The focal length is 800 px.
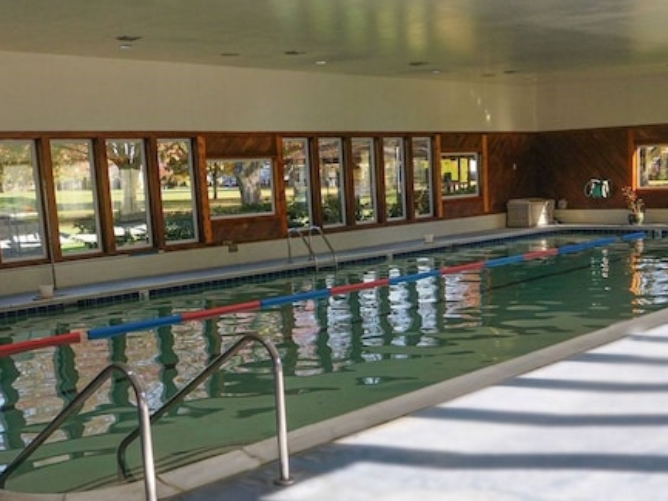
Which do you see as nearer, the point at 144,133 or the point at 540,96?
the point at 144,133

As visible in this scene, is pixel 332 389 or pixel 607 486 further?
pixel 332 389

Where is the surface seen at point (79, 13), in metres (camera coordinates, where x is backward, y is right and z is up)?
(-7.73, -2.49, 2.32)

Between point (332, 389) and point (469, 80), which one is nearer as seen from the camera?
point (332, 389)

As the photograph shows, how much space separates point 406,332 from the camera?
7496 millimetres

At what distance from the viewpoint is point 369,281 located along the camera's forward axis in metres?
11.0

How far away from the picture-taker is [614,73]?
16.1 metres

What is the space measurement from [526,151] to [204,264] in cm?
915

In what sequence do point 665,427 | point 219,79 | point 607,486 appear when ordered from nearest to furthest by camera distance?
point 607,486
point 665,427
point 219,79

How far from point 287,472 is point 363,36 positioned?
24.5 feet

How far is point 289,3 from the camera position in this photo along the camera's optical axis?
7.70 m

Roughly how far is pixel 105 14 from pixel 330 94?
6579 mm

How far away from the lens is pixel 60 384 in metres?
6.17

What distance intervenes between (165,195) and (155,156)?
0.65 metres

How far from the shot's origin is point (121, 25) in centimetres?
850

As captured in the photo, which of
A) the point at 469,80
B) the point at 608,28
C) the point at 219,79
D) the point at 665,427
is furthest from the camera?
the point at 469,80

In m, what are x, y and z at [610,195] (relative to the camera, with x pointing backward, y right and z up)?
(-17.58, 6.01, 1.21)

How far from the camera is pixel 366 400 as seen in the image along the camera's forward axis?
211 inches

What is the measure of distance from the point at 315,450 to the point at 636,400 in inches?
72.0

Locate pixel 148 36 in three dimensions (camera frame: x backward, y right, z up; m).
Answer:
(-9.29, -2.17, 2.51)

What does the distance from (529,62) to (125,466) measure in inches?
445

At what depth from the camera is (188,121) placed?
12.1 meters

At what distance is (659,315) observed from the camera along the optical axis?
6536 mm
